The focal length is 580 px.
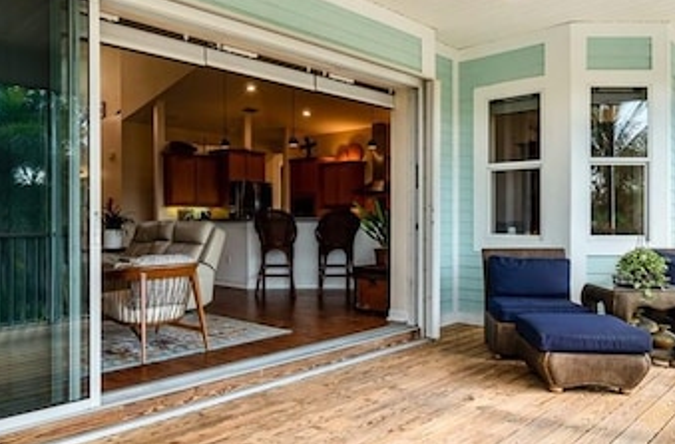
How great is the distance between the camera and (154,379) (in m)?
3.58

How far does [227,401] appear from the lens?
354cm

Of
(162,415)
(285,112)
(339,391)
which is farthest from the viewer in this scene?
(285,112)

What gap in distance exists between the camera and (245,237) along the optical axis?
818 cm

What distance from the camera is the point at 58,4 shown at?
2.89 meters

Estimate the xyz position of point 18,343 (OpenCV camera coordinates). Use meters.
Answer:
(-1.60, 0.61, 2.78)

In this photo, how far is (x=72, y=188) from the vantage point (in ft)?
9.60

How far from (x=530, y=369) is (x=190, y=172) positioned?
6686 millimetres

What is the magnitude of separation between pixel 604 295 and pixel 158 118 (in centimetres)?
745

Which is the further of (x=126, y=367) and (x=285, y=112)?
(x=285, y=112)

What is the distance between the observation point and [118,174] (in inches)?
383

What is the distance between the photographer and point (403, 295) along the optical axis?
578 cm

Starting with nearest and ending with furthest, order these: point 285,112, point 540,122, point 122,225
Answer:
point 540,122 < point 122,225 < point 285,112

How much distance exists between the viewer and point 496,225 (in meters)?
6.07

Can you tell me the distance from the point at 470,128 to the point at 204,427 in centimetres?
431

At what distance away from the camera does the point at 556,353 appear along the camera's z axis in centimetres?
383

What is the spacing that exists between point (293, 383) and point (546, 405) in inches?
63.0

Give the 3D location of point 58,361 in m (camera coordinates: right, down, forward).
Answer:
(-1.45, 0.72, 2.90)

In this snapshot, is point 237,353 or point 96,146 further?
point 237,353

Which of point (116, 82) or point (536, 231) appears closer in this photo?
point (536, 231)

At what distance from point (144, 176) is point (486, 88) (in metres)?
6.32

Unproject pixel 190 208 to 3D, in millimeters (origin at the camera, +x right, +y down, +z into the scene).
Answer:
(-2482, -234, 9443)

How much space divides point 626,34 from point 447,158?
6.45 ft
